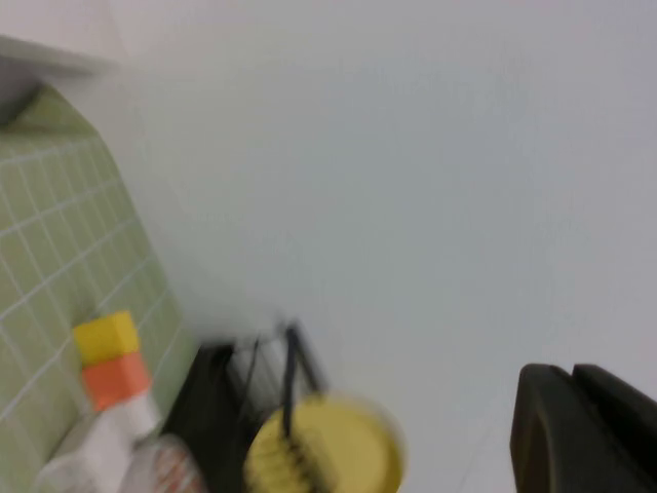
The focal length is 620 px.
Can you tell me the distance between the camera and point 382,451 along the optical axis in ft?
2.550

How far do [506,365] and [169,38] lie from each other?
612 mm

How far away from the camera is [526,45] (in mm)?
746

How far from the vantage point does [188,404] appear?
0.632m

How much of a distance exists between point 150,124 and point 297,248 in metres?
0.238

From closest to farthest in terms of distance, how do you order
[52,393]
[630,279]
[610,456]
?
[610,456] < [52,393] < [630,279]

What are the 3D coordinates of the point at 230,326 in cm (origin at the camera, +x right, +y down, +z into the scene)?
(-12.9, 9.8, 84.9)

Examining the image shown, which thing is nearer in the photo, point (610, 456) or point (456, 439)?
point (610, 456)

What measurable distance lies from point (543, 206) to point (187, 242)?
463 millimetres

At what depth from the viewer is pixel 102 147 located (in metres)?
0.769

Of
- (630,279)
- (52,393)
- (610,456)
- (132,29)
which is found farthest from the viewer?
(630,279)

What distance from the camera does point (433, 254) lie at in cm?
82.0

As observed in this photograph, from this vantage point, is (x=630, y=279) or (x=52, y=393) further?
(x=630, y=279)

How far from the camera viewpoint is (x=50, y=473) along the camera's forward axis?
40.6 cm

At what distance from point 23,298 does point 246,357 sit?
409mm

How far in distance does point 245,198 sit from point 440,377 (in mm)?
370

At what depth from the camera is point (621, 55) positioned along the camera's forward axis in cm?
75.6

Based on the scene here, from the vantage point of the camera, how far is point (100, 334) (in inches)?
20.44

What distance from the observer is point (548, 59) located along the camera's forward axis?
0.751 m

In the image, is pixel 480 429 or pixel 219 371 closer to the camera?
pixel 219 371

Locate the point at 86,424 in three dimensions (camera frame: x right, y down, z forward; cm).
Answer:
(-16.8, 12.0, 44.1)

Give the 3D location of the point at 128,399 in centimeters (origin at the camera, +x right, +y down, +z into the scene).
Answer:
(-16.0, 11.8, 50.9)

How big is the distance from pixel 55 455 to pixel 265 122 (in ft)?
1.540
